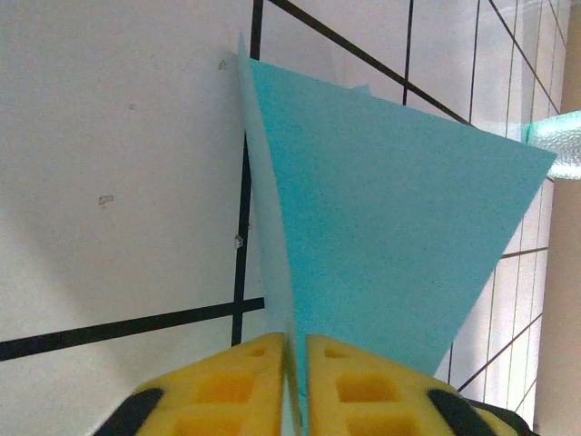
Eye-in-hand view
Question: How much distance separates the camera from pixel (279, 59)? Reply in plain English.
Answer: That's 119 millimeters.

Question: distance camera pixel (302, 188)
Reply in plain English.
Answer: It's about 123 millimeters away.

Question: Not the pixel distance, the real one: how far is pixel (285, 179) from pixel (302, 188)? Reply in plain English.
Answer: Straight line: 7 millimeters.

Question: Pixel (215, 245) and pixel (96, 143): which is further from the camera? Reply in plain English.
Answer: Pixel (215, 245), I'd say.

Question: I need the actual distance from pixel (279, 59) to pixel (438, 106), not the on-screen one. Reply in plain English.
Answer: ~133 millimeters

Question: Between pixel (285, 179) and pixel (93, 227), which is nearer the lens? Reply in plain English.
Answer: Should be pixel (93, 227).

Question: So how far away from us is pixel (438, 106) in this picture? Reply in plain English.
Answer: Depth: 214 millimeters.

